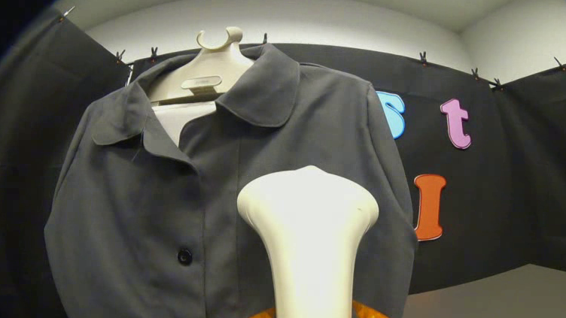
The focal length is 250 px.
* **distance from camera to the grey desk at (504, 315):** 215 mm.
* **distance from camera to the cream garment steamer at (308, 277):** 100 mm.
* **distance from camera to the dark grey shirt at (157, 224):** 224 mm.
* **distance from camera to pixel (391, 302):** 185 mm.
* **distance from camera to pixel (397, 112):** 1045 mm.
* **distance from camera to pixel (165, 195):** 232 mm.
